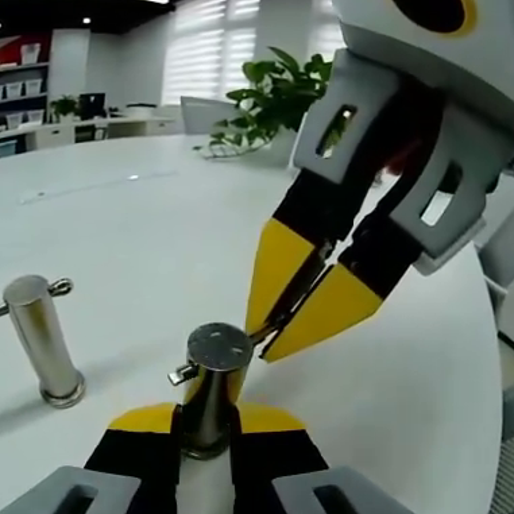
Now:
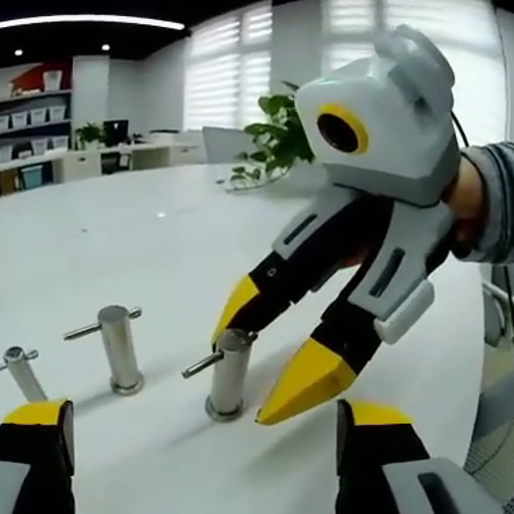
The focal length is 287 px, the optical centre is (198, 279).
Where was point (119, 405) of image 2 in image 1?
[50, 421]
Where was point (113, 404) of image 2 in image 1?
[43, 419]
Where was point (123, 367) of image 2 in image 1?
[50, 367]
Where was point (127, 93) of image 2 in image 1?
[106, 68]
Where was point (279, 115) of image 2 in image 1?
[264, 83]
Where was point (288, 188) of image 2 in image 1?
[268, 158]
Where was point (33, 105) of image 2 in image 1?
[9, 79]
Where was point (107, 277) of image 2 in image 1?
[56, 244]
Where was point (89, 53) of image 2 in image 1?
[70, 26]
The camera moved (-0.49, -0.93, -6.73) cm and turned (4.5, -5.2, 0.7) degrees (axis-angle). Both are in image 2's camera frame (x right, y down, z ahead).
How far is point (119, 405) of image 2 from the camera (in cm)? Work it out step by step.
Same point in image 1: (50, 421)
Lens distortion: too large to triangulate
Depth ≈ 18.1 cm
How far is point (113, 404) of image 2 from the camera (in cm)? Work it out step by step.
Same point in image 1: (43, 419)
Lens distortion: too large to triangulate
Depth ≈ 18.1 cm
